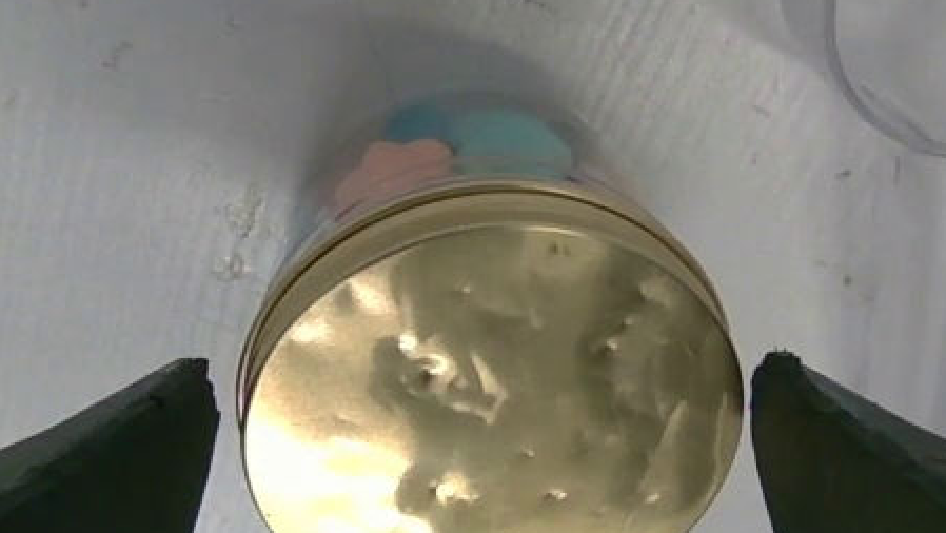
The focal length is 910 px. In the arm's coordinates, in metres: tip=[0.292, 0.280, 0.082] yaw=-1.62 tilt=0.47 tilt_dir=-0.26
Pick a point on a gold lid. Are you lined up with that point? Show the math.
Gold lid: at (489, 371)
Going straight down, the gripper lands at: (481, 374)
Offset right in the image ≈ 0.001 m
Offset up in the image ≈ 0.004 m
Image right, in the arm's axes = (cos(yaw), sin(yaw)) = (cos(-1.62), sin(-1.62)) = (-0.049, -0.999)
Image up, in the arm's axes = (-sin(yaw), cos(yaw)) = (0.999, -0.049)
Move = offset right × image right + offset up × image up = 0.001 × (-0.049, -0.999) + 0.004 × (0.999, -0.049) = (0.004, -0.001) m
Target = tip + move = (0.292, 0.280) + (0.004, -0.001) = (0.296, 0.279) m
Distance to move = √(0.004² + (-0.001)²) = 0.004 m
Lined up (within 0.02 m)? 0.004 < 0.02, so yes
